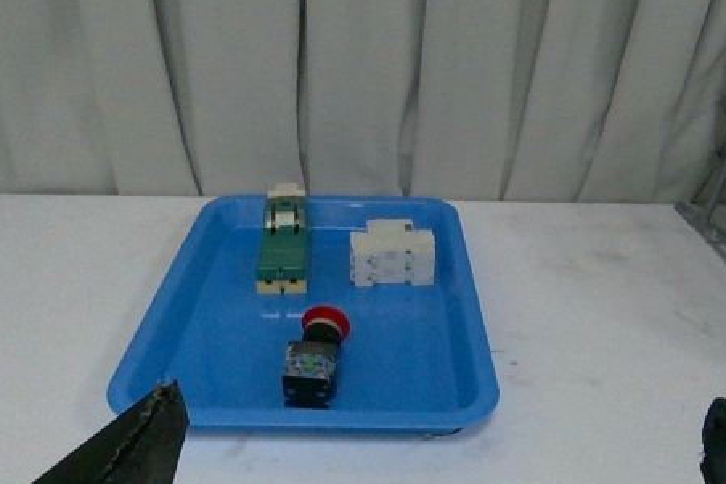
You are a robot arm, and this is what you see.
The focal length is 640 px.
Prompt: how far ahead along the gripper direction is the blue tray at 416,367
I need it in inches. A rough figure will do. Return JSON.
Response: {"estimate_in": 12}

